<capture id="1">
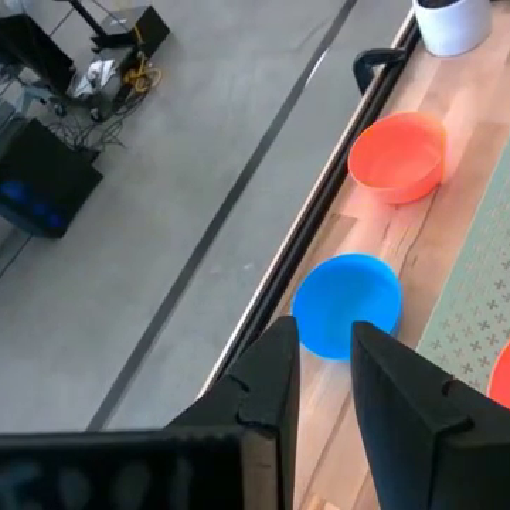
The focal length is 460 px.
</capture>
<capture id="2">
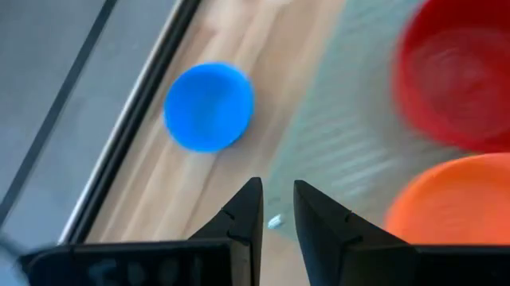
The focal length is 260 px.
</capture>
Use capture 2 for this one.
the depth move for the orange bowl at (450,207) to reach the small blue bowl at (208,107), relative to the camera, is farther
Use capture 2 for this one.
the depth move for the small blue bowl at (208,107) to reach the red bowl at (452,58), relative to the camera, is closer
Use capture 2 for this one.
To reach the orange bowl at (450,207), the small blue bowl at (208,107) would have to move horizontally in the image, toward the right.
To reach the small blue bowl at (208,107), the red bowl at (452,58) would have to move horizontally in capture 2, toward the left.
